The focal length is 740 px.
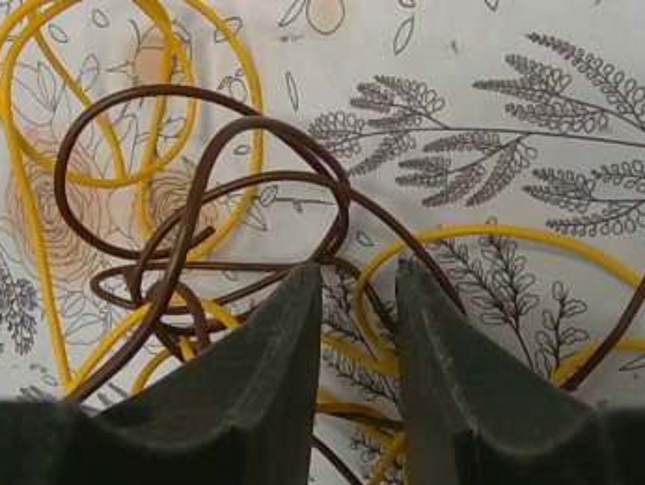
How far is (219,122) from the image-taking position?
0.17 metres

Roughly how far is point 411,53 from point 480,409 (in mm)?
87

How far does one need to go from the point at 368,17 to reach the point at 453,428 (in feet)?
0.32

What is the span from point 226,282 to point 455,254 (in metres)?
0.06

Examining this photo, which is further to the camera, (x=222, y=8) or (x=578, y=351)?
(x=222, y=8)

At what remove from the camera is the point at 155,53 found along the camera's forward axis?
6.93 inches

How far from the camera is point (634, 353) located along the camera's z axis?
0.13 meters

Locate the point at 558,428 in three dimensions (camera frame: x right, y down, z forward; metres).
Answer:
(0.023, 0.018, 0.071)

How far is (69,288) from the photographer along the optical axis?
20.6 cm

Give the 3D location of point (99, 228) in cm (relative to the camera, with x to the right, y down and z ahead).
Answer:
(-5.8, -0.4, 19.6)

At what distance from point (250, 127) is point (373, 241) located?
3.5 cm

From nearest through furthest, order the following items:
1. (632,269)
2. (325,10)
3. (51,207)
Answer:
(632,269) < (325,10) < (51,207)

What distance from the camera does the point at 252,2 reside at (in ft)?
0.52

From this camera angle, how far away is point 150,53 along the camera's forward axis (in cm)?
17.7

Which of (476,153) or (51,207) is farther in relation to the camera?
(51,207)

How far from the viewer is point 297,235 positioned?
0.543 ft

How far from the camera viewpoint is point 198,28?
0.17 metres

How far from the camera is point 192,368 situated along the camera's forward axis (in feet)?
0.31

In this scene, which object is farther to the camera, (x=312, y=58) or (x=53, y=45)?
(x=53, y=45)

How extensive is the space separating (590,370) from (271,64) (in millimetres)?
92

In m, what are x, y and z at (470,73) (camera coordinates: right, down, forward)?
(0.029, -0.033, 0.139)

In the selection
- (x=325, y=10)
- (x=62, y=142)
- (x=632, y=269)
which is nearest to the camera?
(x=632, y=269)

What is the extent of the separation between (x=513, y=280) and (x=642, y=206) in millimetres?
28
